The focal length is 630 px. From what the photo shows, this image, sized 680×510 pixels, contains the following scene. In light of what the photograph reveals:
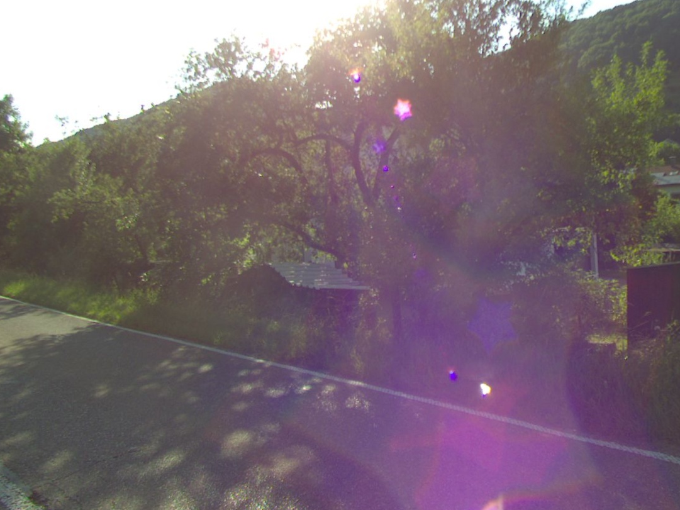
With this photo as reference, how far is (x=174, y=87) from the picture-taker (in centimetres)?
1298

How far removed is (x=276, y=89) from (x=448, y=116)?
575 cm

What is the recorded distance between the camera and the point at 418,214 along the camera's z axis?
9.39m

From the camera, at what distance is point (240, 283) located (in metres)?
13.6

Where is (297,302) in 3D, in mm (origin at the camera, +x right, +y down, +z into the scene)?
(-788, 860, 12143)

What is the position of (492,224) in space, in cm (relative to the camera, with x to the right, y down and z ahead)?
(172, -34, 689)

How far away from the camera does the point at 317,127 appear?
1392 cm

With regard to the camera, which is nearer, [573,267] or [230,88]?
[573,267]

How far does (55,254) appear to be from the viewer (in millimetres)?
21558

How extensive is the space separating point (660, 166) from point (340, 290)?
603 cm

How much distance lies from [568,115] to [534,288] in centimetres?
224

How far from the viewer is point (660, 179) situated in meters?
7.00

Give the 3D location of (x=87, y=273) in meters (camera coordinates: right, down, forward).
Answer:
(-6.98, 0.47, 18.28)

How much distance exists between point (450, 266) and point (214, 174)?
6380mm

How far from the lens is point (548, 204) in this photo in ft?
22.1

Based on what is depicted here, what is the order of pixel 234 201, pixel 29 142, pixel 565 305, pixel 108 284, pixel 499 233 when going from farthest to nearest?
pixel 29 142 > pixel 108 284 > pixel 234 201 > pixel 565 305 > pixel 499 233

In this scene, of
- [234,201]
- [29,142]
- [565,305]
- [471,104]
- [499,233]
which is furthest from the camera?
[29,142]

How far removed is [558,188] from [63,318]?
8.65m

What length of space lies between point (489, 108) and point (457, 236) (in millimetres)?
1725

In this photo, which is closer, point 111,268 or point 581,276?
point 581,276

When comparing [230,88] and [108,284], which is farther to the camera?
[108,284]

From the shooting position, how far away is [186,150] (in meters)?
12.7

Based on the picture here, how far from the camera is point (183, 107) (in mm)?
15001
